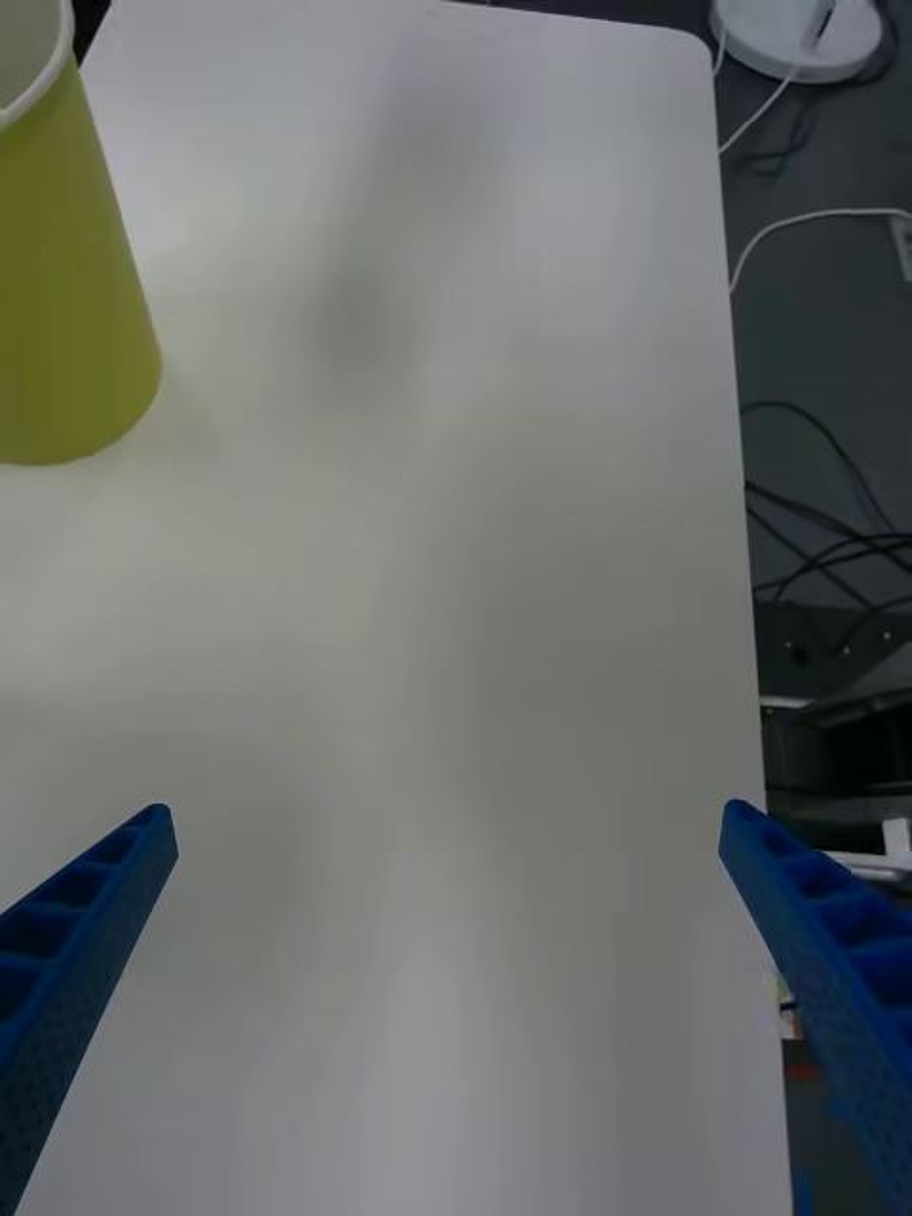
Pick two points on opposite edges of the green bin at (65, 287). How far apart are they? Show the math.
Actual size ≈ 22.6 cm
Opposite edges: (80, 78), (80, 456)
Size in pixels = 456 - 78 = 378 px
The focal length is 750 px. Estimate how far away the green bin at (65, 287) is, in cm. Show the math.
Depth = focal length · actual size / size in pixels = 750 · 22.6 / 378 = 44.8 cm
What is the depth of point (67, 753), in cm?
43.7
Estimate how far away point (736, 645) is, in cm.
48.7
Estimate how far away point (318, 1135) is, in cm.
36.8
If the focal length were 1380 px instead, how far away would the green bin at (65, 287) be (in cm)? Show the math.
Depth = focal length · actual size / size in pixels = 1380 · 22.6 / 378 = 82.5 cm
